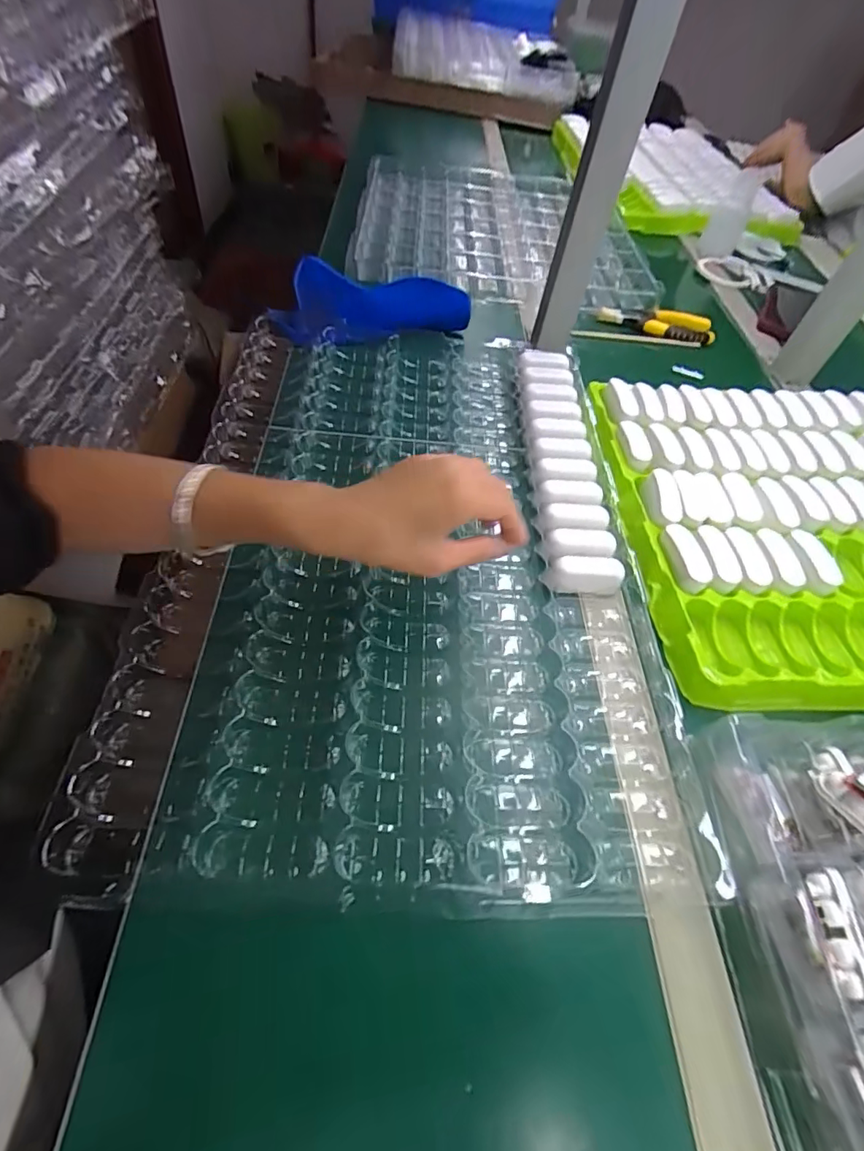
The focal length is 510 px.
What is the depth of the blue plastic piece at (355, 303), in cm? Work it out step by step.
Edges: (293, 294), (468, 326)
Physical span ≈ 23.0 cm
Span in pixels = √((468 - 293)² + (326 - 294)²) = 178 px
Distance = focal length · physical span / span in pixels = 510 · 23.0 / 178 = 65.9 cm
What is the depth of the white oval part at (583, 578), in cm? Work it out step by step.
Edges: (543, 574), (624, 578)
Physical span ≈ 7.0 cm
Span in pixels = √((624 - 543)² + (578 - 574)²) = 81 px
Distance = focal length · physical span / span in pixels = 510 · 7.0 / 81 = 44.1 cm
